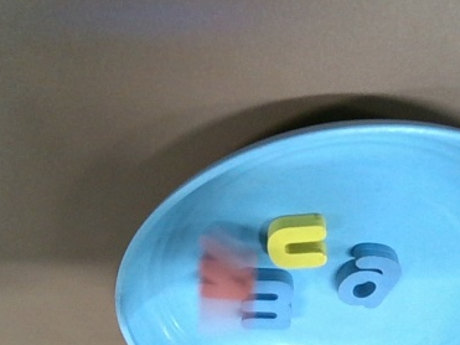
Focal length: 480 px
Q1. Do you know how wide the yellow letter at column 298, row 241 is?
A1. 2.5cm

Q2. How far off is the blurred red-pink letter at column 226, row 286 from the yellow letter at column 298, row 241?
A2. Approximately 3.7cm.

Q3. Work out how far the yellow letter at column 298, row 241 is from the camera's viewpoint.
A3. 19.1cm from the camera.

